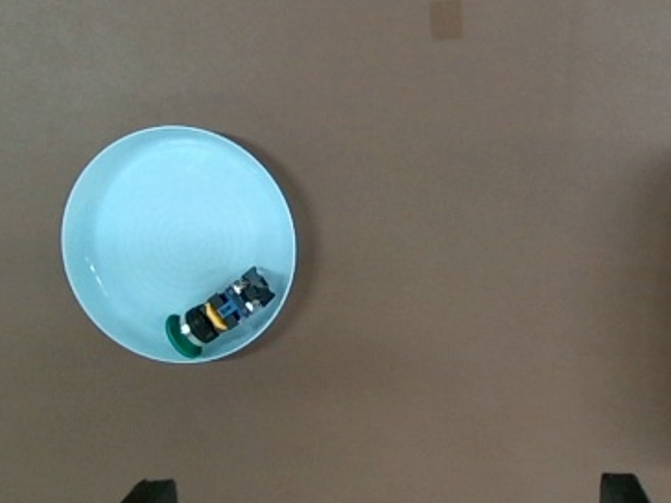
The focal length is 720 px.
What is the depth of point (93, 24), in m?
0.547
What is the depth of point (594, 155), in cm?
53.6
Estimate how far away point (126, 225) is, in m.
0.563
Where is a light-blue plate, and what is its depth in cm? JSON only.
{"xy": [172, 210], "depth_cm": 55.9}
